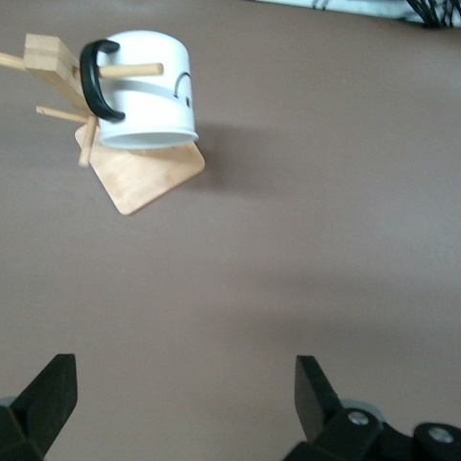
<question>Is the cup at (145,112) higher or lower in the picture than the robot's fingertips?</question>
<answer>higher</answer>
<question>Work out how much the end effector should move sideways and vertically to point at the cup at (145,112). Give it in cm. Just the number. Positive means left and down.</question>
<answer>4.4, -15.1</answer>
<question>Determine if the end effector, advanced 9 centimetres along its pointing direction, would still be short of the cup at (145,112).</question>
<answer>yes</answer>
